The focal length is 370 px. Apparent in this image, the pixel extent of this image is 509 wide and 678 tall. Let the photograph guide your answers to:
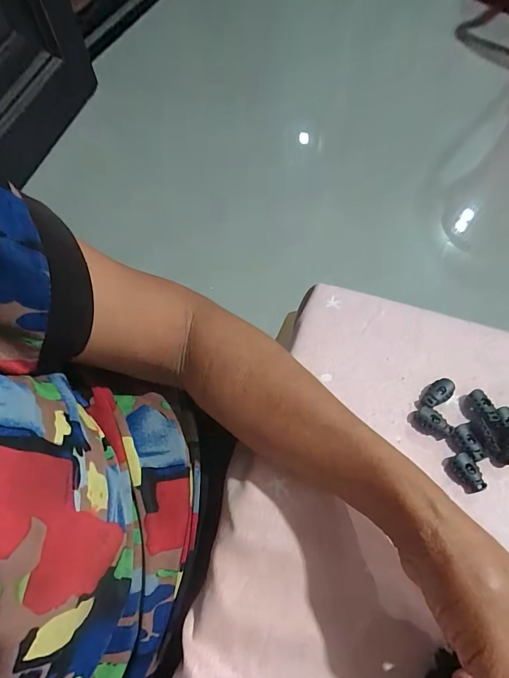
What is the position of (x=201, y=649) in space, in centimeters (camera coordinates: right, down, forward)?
(-3.3, 19.5, 19.4)

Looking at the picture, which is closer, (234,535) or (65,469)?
(65,469)

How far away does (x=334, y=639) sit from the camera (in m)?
0.196

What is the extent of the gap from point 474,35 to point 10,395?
199.9 cm

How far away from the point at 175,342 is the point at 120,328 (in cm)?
4.2

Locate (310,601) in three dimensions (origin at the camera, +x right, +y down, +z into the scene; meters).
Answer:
(0.037, 0.173, 0.207)

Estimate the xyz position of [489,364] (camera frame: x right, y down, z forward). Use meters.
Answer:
(0.196, 0.028, 0.301)

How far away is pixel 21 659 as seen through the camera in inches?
5.20

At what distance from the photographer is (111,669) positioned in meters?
0.187

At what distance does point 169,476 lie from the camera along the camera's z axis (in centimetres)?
25.7

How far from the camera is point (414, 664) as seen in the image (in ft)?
0.616

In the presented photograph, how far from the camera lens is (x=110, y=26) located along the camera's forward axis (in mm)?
1536

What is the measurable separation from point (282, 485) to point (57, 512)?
0.487ft

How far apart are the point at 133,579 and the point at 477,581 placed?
0.191 meters

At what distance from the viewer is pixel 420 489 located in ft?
0.571

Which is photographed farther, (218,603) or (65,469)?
(218,603)

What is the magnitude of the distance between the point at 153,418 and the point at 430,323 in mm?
245

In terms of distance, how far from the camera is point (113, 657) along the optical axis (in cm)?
18.9

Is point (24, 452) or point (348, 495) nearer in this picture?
point (24, 452)

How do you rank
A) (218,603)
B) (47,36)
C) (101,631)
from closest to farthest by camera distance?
(101,631)
(218,603)
(47,36)

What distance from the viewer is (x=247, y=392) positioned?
0.777 feet

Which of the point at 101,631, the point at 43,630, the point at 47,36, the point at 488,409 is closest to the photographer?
the point at 43,630

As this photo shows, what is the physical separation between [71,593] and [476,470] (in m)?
0.263
